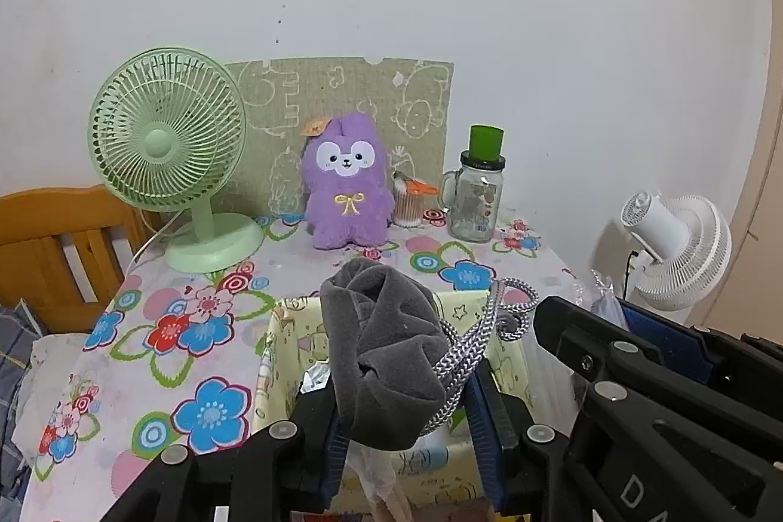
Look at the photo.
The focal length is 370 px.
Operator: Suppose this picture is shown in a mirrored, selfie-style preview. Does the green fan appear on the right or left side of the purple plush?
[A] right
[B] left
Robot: A
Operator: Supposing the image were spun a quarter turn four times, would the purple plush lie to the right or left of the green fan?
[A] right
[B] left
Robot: A
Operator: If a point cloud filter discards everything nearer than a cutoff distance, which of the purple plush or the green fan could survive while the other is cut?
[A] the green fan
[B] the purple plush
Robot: B
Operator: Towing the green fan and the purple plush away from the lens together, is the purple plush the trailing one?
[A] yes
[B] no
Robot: B
